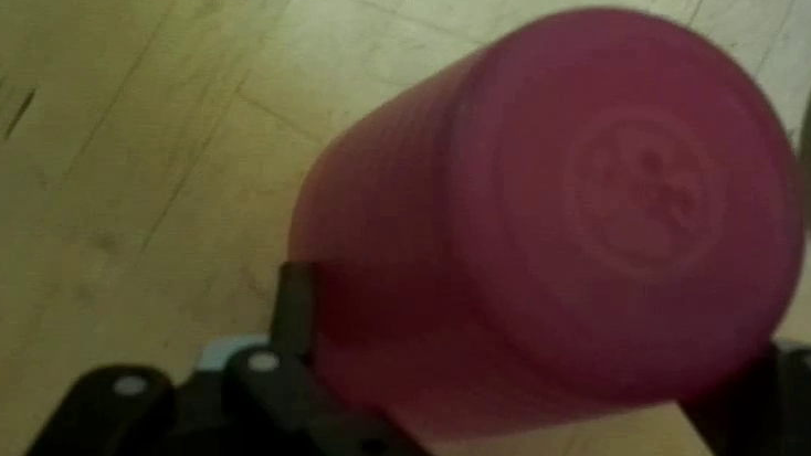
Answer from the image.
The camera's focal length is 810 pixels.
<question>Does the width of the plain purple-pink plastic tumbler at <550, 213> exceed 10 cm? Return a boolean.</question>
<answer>false</answer>
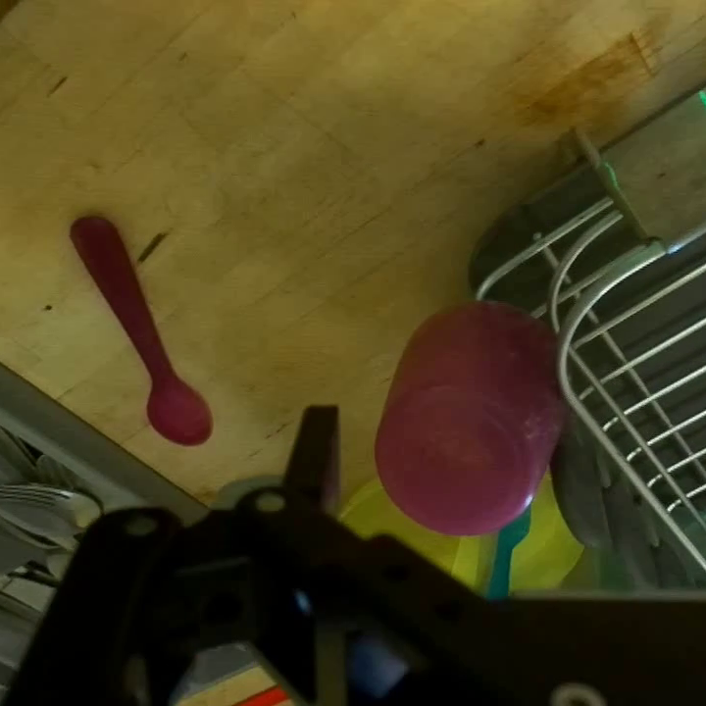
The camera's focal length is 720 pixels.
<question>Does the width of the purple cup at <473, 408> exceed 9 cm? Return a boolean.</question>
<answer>false</answer>
